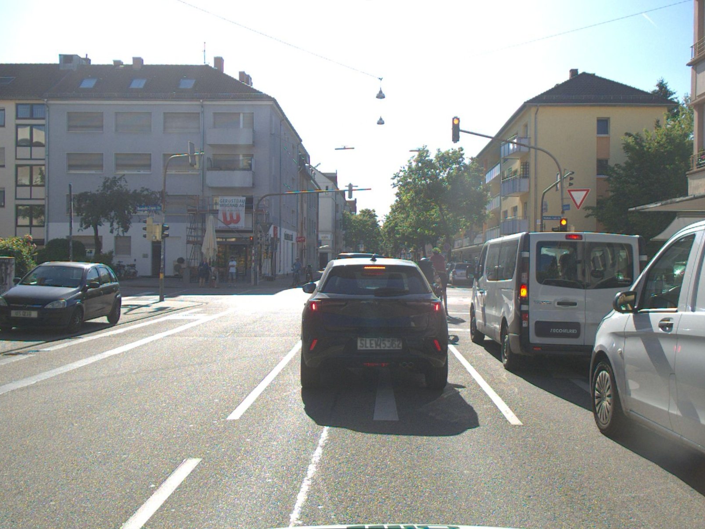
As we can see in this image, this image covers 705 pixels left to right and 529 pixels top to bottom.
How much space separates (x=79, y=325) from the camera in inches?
600

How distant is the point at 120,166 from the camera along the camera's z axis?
5135 cm

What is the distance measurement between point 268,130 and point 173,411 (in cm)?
4483

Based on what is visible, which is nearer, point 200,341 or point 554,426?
point 554,426

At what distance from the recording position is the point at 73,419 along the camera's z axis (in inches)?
277

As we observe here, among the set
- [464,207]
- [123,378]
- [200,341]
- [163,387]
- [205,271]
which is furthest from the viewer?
[464,207]

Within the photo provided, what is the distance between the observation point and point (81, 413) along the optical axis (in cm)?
721

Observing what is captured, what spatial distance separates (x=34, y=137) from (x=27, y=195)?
5.20m

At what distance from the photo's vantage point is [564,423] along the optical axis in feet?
22.5

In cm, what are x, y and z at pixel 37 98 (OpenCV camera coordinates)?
(-2247, -1128, 5113)

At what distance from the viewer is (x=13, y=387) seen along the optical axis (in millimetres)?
8916

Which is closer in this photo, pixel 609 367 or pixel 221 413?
pixel 609 367

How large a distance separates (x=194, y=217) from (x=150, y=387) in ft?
142

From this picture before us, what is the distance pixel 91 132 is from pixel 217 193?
10085 mm

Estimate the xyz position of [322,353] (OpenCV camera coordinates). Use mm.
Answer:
(-341, 968, 8158)

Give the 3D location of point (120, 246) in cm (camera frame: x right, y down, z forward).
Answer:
(-1662, -121, 5132)

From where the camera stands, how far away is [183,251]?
50.9 metres

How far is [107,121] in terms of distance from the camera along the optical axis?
51141 millimetres

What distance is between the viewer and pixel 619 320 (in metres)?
6.49

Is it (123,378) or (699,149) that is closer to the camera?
(123,378)

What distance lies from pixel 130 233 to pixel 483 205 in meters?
28.2

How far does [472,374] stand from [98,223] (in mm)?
36587

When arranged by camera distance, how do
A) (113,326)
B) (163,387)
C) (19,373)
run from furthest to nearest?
1. (113,326)
2. (19,373)
3. (163,387)
